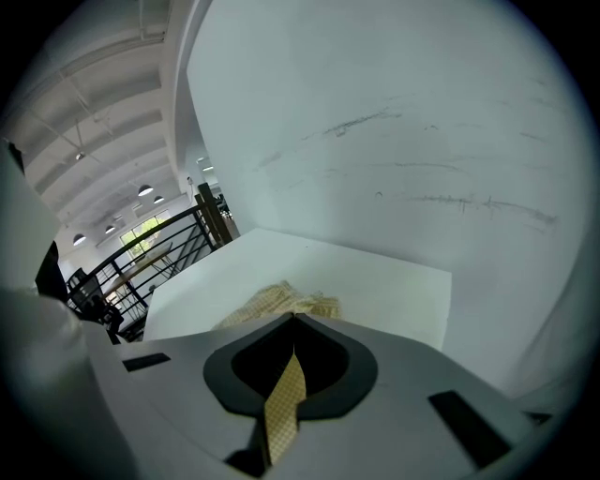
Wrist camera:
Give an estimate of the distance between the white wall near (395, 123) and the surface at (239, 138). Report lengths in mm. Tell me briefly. Roughly 609 millimetres in a straight line.
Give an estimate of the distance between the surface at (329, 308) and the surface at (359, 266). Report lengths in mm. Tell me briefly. Roughly 127 millimetres in a straight line.
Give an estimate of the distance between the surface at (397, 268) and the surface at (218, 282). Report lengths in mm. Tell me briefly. Roughly 496 millimetres in a straight line.
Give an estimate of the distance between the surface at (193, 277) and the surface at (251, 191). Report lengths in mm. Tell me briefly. Roughly 469 millimetres in a straight line.
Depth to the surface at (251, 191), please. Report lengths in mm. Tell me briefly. The surface at (251, 191) sits about 660 millimetres away.
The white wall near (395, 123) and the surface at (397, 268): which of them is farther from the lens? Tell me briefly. The surface at (397, 268).
